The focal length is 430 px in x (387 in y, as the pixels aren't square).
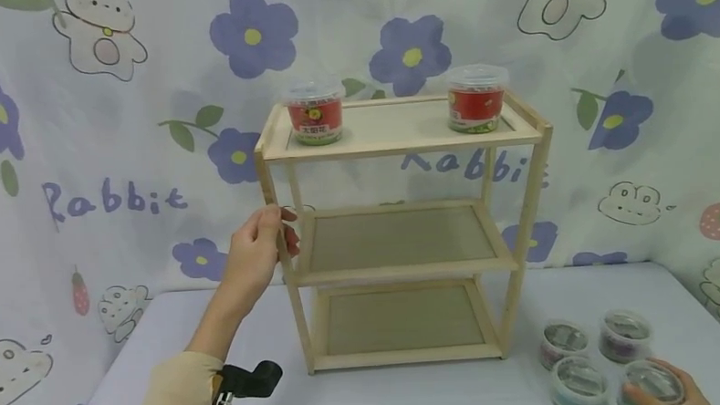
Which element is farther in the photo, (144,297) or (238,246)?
(144,297)

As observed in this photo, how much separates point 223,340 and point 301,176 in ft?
1.129

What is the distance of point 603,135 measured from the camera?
0.679m

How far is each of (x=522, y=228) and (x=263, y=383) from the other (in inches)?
13.64

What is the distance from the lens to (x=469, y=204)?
0.703m

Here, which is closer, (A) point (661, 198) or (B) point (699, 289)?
(A) point (661, 198)

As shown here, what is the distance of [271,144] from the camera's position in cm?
46.5

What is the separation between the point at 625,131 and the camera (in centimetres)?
66.3

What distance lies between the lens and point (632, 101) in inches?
24.97

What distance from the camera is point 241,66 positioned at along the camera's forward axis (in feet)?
1.940

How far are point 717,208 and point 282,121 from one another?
2.267ft

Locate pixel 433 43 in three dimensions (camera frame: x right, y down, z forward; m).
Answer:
(0.101, -0.241, 0.578)

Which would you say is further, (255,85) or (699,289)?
(699,289)

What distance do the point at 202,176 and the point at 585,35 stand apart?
2.064 feet

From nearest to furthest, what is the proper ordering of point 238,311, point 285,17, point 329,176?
1. point 238,311
2. point 285,17
3. point 329,176

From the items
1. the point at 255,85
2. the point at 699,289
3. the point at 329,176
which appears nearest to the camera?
the point at 255,85

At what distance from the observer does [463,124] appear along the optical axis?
1.515ft

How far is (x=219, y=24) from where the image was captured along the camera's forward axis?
1.823 ft

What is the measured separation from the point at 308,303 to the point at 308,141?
0.439m

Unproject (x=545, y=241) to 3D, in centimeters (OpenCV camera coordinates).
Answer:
(34.3, 7.9, 78.3)

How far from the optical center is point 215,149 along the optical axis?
0.684 meters

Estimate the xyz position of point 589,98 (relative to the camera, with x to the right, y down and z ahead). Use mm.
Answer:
(329, -166, 601)

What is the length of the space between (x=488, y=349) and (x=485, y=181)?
0.291m
